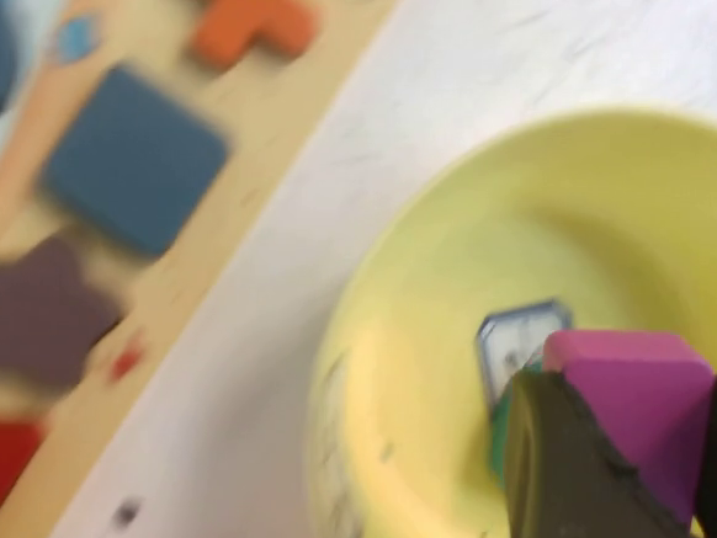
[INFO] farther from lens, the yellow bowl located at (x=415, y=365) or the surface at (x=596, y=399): the yellow bowl located at (x=415, y=365)
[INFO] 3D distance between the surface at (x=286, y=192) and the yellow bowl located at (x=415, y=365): 5.2 cm
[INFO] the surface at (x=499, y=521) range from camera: 18.5 cm
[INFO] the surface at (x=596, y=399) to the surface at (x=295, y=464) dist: 9.2 cm
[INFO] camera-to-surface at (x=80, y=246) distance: 17.1 cm
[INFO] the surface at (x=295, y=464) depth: 18.1 cm
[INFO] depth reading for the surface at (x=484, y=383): 18.3 cm
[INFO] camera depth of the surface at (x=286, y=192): 18.0 cm
